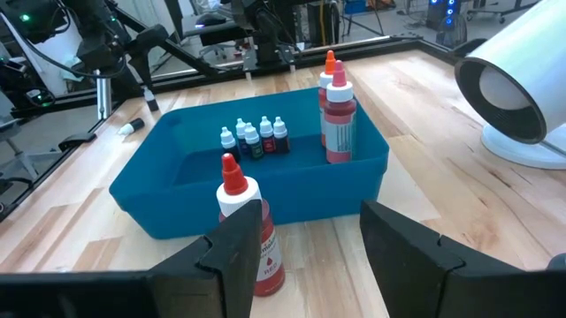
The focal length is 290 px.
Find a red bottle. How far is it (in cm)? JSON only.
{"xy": [340, 102], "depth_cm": 29.9}
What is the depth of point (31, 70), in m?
0.68
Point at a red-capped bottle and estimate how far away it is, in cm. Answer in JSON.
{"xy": [239, 190], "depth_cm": 17.6}
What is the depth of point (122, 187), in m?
0.26
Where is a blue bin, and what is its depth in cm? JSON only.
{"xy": [146, 198], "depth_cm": 24.1}
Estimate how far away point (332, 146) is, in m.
0.34
